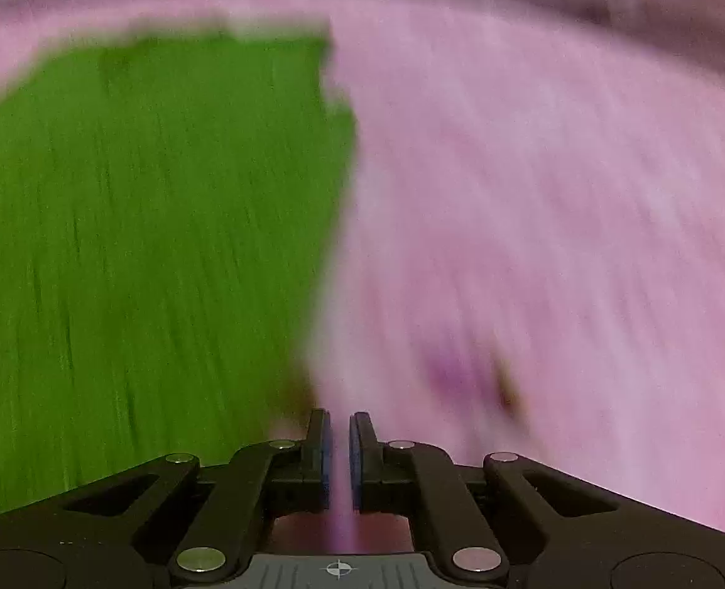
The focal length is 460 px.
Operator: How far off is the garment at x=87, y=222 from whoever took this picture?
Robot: ~8.7 inches
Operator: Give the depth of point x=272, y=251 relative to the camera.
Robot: ~8.9 inches
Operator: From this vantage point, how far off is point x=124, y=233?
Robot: ~8.6 inches
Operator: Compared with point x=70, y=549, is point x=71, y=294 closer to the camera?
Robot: no
